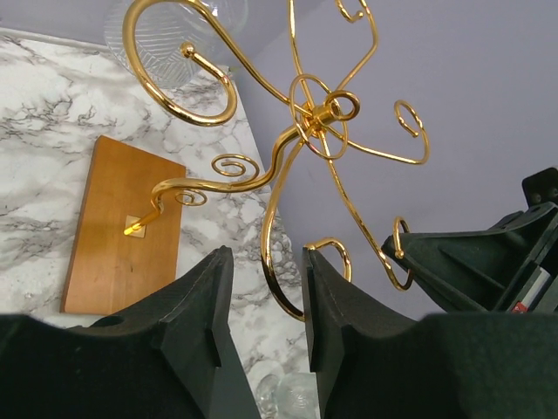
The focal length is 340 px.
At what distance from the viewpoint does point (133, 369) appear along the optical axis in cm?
5.3

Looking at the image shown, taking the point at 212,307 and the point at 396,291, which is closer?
the point at 212,307

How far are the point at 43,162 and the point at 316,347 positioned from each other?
0.41m

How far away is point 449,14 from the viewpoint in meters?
0.46

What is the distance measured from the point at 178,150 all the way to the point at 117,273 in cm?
21.5

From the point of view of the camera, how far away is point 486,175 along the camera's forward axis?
1.540 feet

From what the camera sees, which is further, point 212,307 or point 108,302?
point 108,302

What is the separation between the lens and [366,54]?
0.53m

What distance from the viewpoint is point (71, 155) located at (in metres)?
0.41

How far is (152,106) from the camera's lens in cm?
51.1

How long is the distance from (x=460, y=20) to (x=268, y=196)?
0.40 m

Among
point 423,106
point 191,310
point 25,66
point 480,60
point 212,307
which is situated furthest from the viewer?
point 423,106

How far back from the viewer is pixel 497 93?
0.44 meters

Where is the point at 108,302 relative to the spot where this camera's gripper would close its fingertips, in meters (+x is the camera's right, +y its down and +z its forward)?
(-0.187, 0.080, 0.231)

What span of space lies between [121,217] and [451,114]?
0.46 meters

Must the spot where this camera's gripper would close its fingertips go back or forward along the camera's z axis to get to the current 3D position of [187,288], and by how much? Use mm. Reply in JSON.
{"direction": "back", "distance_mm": 52}

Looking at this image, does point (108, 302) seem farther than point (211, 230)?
No

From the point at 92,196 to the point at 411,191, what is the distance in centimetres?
45.0

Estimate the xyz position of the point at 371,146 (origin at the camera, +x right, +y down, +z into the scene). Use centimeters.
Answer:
(14.9, -11.2, 56.8)

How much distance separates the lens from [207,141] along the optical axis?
0.57 metres

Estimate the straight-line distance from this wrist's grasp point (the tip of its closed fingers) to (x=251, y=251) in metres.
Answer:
0.44

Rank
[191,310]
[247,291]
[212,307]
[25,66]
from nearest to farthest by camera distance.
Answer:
[191,310], [212,307], [25,66], [247,291]

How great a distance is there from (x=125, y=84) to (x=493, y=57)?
1.642 ft

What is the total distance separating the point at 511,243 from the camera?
0.24m

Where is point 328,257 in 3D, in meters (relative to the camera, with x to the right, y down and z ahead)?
(0.087, 0.084, 0.648)

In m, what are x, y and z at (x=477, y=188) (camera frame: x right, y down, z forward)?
(0.277, -0.035, 0.480)

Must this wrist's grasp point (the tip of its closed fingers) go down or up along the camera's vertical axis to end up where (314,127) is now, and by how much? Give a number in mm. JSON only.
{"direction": "up", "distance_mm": 72}
